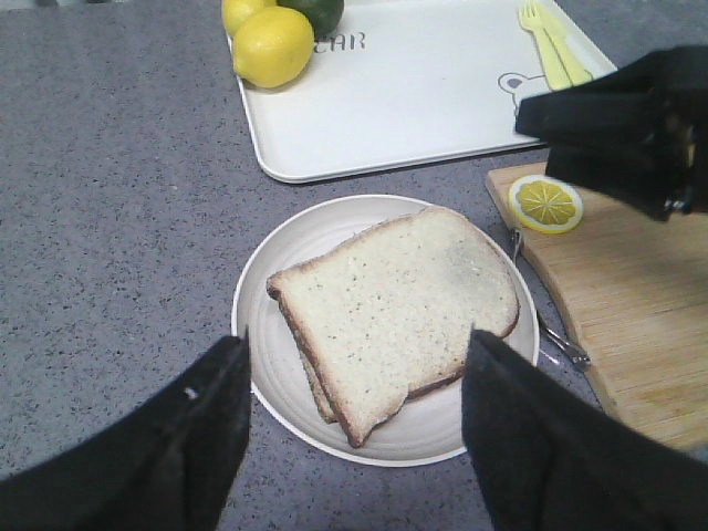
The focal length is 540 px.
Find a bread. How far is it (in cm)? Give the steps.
Location: (379, 310)
Endpoints: (310, 363), (507, 269)
Apparent size = sqrt((507 - 310)^2 + (363 - 269)^2) = 218 px
Physical size ≈ 15.0 cm
Distance = focal length * physical size / apparent size = 540 * 15.0 / 218 = 37.2 cm
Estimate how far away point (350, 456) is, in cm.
30.6
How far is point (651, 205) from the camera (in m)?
0.297
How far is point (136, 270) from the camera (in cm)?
39.0
